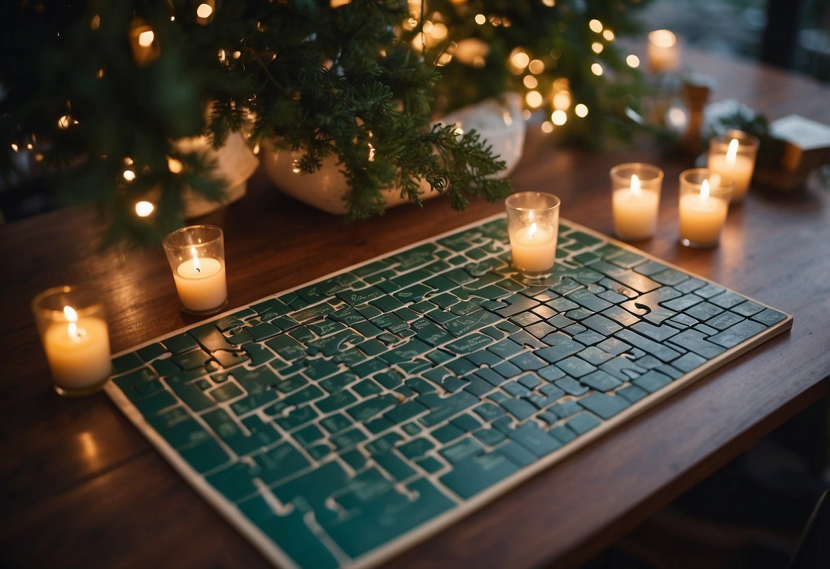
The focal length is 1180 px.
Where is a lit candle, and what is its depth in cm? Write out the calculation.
Position in the image: (74, 338)
Edges: (61, 286), (86, 394)
Apparent span = sqrt((86 - 61)^2 + (394 - 286)^2) = 111 px
Actual span: about 6.8 cm
Depth = focal length * actual span / apparent span = 1180 * 6.8 / 111 = 72.3 cm
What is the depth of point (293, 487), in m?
0.659
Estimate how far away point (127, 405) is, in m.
0.718
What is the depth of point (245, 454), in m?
0.680
